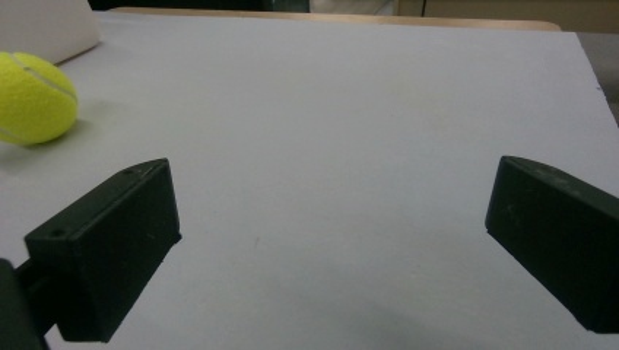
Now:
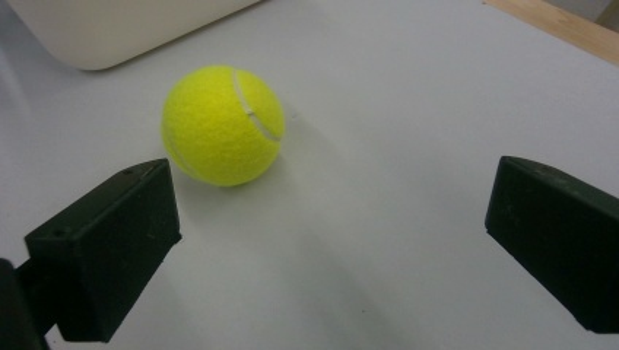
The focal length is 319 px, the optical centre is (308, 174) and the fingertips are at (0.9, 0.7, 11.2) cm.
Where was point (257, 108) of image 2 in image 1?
[33, 65]
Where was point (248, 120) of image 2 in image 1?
[25, 72]
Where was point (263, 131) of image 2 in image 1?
[43, 80]
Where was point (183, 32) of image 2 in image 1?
out of view
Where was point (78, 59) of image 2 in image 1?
out of view
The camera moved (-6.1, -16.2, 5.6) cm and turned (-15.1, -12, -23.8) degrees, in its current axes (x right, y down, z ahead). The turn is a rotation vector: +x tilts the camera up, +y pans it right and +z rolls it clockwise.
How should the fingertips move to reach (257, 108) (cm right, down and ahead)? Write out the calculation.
In image 1: (33, 65)
Lens distortion: small
Without the rotation = (33, 65) rotated by (15.1, 12, 23.8) degrees = (179, -113)
Shift in y = -113 - 108 = -221 px
Pixels from centre = -113 - 174 = -287 px
Depth = (focal length × move down - pixels from centre × move ahead) / shift = (319 × (-16.2) - (-287) × 5.6) / (-221) = (-5167.8 - (-1607.2)) / (-221) = -3560.6 / (-221) = 16.1 cm
Right of the camera = (x - centre x) × depth / focal length = (257 - 308) × 16.1 / 319 = -2.6 cm
Down from the camera = (y - centre y) × depth / focal length = (108 - 174) × 16.1 / 319 = -3.3 cm
From the fingertips = (right, down, depth) - fingertips = (-2.6, -3.3, 16.1) - (0.9, 0.7, 11.2) = (-3.5, -4.0, 4.9) cm
If I closed now, would that point be between the fingertips? no
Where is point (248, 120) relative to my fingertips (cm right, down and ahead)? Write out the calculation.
In image 1: (25, 72)
Lens distortion: small
Without the rotation = (25, 72) rotated by (15.1, 12, 23.8) degrees = (171, -108)
Shift in y = -108 - 120 = -228 px
Pixels from centre = -108 - 174 = -282 px
Depth = (focal length × move down - pixels from centre × move ahead) / shift = (319 × (-16.2) - (-282) × 5.6) / (-228) = (-5167.8 - (-1579.2)) / (-228) = -3588.6 / (-228) = 15.7 cm
Right of the camera = (x - centre x) × depth / focal length = (248 - 308) × 15.7 / 319 = -3.0 cm
Down from the camera = (y - centre y) × depth / focal length = (120 - 174) × 15.7 / 319 = -2.7 cm
From the fingertips = (right, down, depth) - fingertips = (-3.0, -2.7, 15.7) - (0.9, 0.7, 11.2) = (-3.9, -3.4, 4.5) cm
If I closed now, would that point be between the fingertips? no
